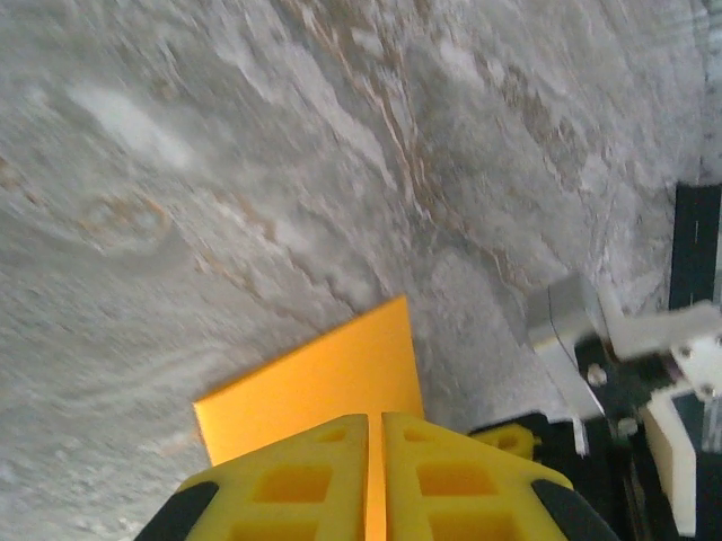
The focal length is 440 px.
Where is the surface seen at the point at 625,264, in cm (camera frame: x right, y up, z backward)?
(23.3, 0.6, -39.5)

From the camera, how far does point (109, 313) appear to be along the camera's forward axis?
4.65 inches

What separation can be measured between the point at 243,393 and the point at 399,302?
0.079 metres

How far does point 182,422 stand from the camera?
0.437 ft

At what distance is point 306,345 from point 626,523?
4.99 inches

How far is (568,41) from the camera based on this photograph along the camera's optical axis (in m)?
0.289

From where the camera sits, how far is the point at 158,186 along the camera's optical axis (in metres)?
0.124

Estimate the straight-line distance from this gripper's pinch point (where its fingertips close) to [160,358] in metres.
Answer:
0.071

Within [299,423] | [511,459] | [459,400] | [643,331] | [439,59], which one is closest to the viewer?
[511,459]

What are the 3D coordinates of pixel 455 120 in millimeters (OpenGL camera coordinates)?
(43, 73, -214)

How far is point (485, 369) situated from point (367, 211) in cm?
12.4

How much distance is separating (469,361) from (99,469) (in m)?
0.174

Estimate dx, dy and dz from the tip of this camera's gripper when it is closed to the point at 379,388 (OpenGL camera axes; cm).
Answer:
(0.4, -1.5, -9.7)

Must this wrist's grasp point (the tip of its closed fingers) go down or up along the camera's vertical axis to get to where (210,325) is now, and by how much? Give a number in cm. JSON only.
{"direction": "up", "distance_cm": 1.8}

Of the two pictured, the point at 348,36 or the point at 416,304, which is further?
the point at 416,304

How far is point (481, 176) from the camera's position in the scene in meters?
0.232

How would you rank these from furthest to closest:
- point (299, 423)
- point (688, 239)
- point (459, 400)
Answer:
point (688, 239)
point (459, 400)
point (299, 423)

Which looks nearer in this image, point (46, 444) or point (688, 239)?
point (46, 444)

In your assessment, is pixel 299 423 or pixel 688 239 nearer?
pixel 299 423

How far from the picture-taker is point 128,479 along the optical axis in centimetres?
12.4

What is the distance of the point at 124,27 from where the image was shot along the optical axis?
0.379ft

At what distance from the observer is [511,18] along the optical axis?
0.793 feet

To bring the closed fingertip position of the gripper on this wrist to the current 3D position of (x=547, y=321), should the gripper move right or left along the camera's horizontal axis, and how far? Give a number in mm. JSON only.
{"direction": "right", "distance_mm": 59}

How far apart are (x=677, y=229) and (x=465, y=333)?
1.332ft

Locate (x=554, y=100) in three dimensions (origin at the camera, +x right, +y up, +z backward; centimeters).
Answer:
(12.1, 11.0, -28.3)

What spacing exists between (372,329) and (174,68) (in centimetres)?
11.7

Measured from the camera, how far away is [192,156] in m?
0.130
